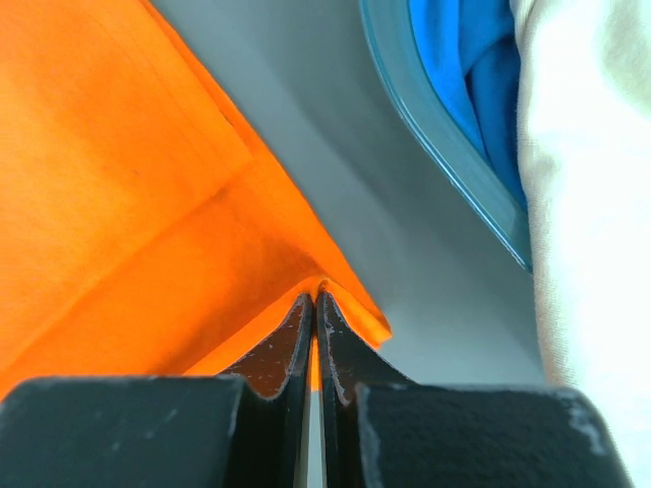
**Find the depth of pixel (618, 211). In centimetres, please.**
about 11.7 centimetres

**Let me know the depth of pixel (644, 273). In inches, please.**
about 4.7 inches

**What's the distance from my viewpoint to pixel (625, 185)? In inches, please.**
about 4.6 inches

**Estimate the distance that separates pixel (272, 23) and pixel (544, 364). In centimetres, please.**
about 17.2 centimetres

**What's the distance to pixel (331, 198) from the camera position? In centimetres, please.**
about 19.4 centimetres

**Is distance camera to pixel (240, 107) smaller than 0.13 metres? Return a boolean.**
false

